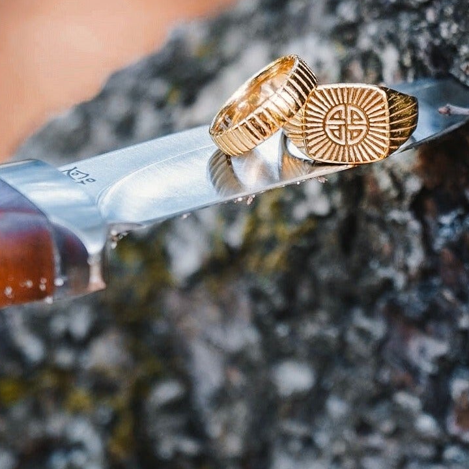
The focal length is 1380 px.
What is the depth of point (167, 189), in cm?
23.1
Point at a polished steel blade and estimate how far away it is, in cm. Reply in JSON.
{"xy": [224, 176], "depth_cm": 23.4}
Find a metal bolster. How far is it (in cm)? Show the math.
Pixel: (64, 223)
Opposite edges: (27, 161), (102, 288)
Apparent size = √((102 - 27)² + (288 - 161)²) = 147 px
Real size ≈ 2.4 cm
Depth = focal length · real size / apparent size = 1380 · 2.4 / 147 = 22.5 cm
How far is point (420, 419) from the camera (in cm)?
25.4
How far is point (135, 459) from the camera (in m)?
0.303
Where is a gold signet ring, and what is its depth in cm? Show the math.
Pixel: (353, 124)
Opposite edges: (286, 132), (417, 114)
Apparent size = √((417 - 286)² + (132 - 114)²) = 132 px
Real size ≈ 2.2 cm
Depth = focal length · real size / apparent size = 1380 · 2.2 / 132 = 23.0 cm
